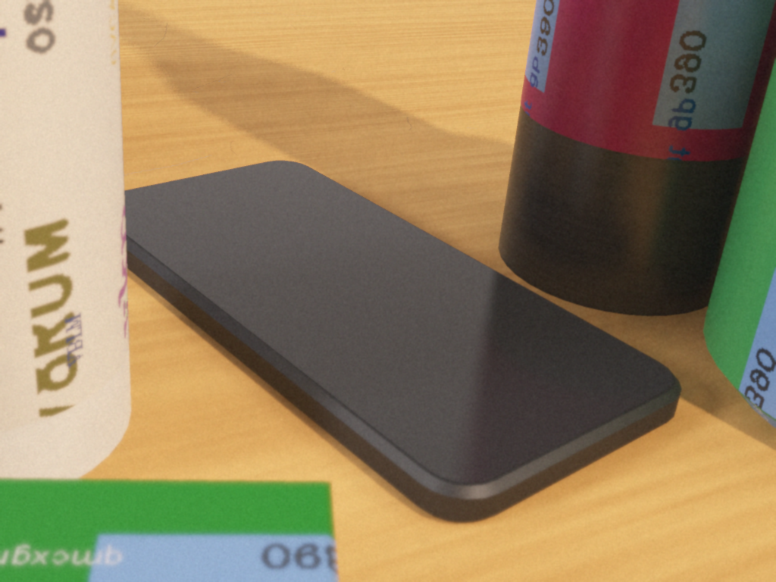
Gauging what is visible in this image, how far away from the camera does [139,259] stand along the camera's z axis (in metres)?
0.235

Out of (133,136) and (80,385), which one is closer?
(80,385)

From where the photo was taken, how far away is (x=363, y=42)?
44.9 centimetres

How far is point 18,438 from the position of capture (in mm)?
163

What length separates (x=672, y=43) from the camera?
216 mm

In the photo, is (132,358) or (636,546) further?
(132,358)

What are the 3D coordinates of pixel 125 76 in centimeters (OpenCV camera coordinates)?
(-9.6, -7.8, 37.4)

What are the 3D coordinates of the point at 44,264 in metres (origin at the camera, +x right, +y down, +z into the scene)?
(-0.051, -0.004, 0.153)

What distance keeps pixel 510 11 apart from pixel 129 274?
1.127 ft

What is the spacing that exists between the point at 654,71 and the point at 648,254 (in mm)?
43

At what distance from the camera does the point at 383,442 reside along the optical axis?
0.180m

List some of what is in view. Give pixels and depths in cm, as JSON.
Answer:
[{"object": "phone", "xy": [393, 336], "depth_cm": 21.1}]

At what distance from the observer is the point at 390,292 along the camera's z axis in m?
0.228

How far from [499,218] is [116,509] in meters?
0.197

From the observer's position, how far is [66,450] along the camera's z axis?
0.171 meters

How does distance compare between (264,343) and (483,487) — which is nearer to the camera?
(483,487)

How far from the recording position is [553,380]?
0.202 metres

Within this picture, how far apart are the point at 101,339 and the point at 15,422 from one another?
19 millimetres
